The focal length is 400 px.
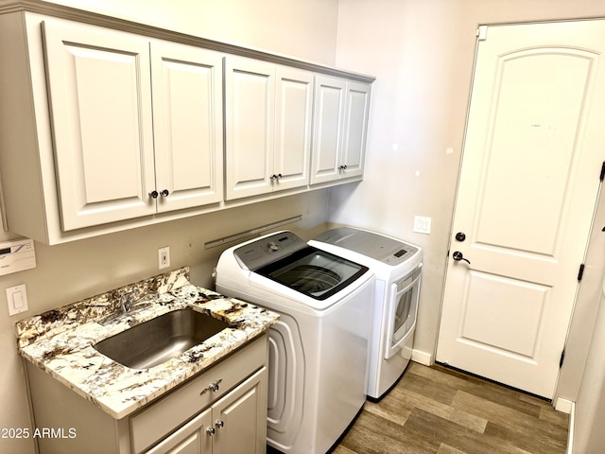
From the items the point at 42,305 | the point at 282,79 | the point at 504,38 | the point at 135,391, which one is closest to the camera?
the point at 135,391

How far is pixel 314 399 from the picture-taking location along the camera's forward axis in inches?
79.0

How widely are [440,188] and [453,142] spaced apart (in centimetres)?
32

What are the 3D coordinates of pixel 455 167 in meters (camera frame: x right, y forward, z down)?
(1.04, 2.73, -0.40)

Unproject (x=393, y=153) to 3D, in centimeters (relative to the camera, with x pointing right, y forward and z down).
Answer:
(67, 294, -54)

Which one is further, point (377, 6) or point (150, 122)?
point (377, 6)

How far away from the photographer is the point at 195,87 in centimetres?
160

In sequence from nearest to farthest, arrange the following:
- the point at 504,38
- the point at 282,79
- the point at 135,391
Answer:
the point at 135,391
the point at 282,79
the point at 504,38

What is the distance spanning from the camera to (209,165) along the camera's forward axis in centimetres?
174

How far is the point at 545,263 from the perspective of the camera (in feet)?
8.36

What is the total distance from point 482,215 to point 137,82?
225cm

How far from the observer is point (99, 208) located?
1368mm

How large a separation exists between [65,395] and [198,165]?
986 mm

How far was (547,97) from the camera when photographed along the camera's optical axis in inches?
93.8

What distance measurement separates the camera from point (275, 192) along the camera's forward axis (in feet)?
7.23

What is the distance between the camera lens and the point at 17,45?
3.79 feet

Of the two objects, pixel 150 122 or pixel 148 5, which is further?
pixel 148 5

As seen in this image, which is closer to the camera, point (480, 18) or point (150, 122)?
point (150, 122)

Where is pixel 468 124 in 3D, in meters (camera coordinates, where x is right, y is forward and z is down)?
(1.10, 2.63, -0.68)

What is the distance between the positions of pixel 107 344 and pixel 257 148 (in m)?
1.10

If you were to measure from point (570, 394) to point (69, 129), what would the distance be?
3126 millimetres

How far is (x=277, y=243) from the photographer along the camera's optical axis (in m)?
2.39

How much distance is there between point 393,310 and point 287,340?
2.65 ft
